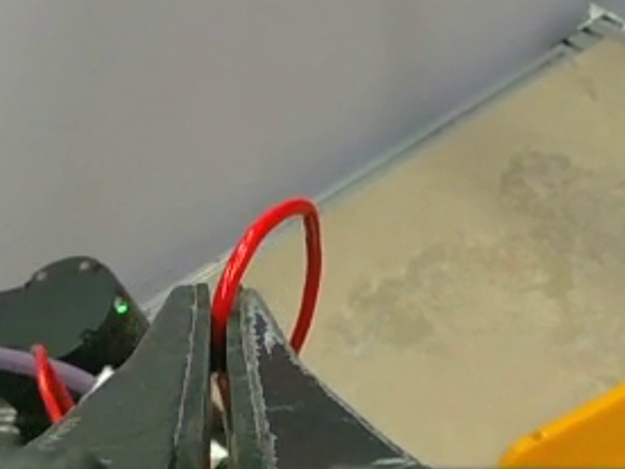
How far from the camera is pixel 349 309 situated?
816 millimetres

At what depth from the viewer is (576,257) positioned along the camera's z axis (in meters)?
0.806

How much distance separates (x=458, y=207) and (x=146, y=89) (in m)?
0.318

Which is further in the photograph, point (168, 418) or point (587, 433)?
point (587, 433)

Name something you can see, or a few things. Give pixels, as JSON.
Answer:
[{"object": "red strand", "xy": [272, 216]}]

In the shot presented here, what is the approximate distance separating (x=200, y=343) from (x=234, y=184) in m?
0.794

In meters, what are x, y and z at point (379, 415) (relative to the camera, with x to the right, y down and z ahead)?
(0.053, 0.146, 0.738)

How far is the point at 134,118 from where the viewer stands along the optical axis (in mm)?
790

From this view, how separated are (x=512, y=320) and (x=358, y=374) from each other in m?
0.138

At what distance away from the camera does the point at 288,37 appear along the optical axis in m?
0.836

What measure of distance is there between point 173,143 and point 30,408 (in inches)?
18.51

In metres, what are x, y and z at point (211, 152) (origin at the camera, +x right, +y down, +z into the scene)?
(-0.099, -0.080, 0.862)

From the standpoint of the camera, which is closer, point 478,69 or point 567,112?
point 567,112

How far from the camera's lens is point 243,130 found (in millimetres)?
869

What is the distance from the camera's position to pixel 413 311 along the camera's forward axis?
0.801 metres

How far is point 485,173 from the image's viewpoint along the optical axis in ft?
2.933

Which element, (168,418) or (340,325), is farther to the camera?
(340,325)

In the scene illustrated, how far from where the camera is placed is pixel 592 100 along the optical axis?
3.058ft
